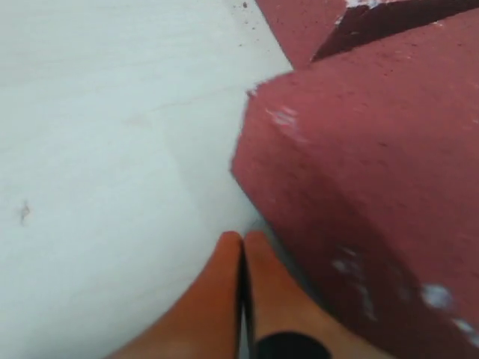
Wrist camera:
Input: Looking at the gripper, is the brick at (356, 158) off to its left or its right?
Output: right
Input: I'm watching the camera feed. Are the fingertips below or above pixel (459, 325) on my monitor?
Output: above
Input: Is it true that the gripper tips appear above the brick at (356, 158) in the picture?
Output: no
